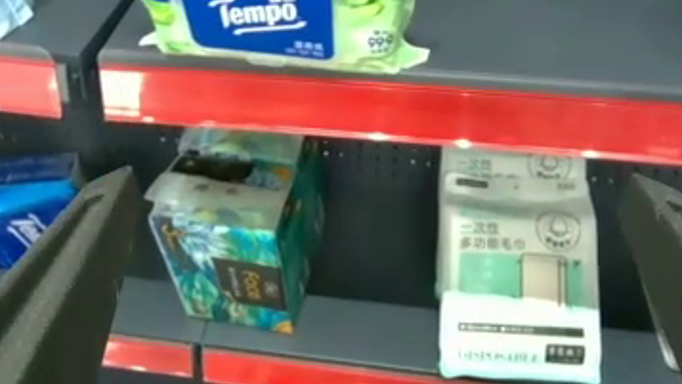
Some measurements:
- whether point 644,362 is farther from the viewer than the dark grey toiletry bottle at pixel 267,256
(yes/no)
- I don't see any dark grey toiletry bottle in this image.
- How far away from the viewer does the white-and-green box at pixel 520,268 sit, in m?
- Approximately 0.669 metres
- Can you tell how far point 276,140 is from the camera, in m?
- Approximately 0.666 metres
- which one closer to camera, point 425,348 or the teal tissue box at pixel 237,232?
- The teal tissue box at pixel 237,232
